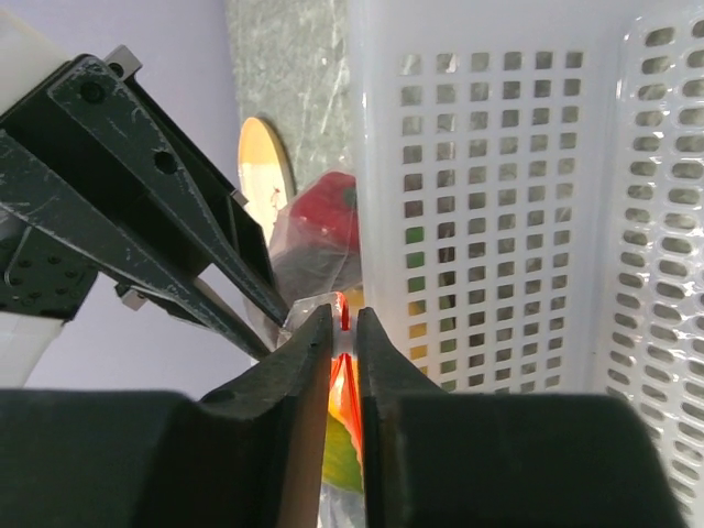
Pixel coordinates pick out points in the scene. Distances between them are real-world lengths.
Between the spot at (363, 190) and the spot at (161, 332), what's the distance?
71.6 cm

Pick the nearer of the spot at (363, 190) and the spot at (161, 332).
The spot at (363, 190)

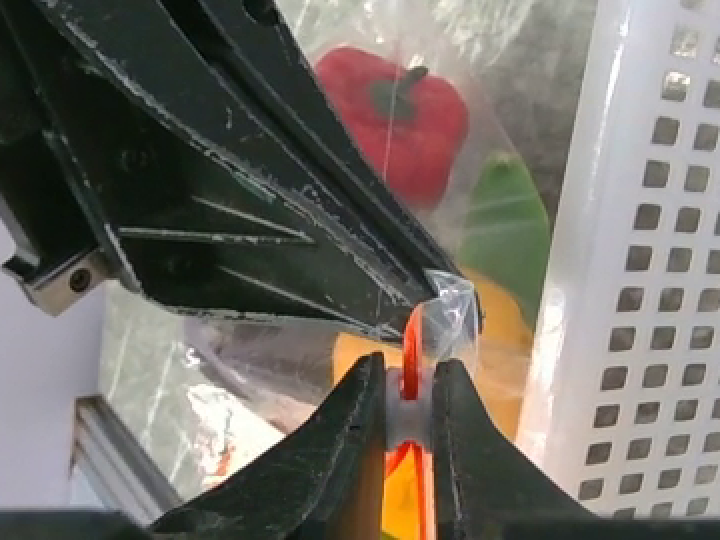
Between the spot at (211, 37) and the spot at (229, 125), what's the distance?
2.0 cm

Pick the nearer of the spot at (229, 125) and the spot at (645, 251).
The spot at (229, 125)

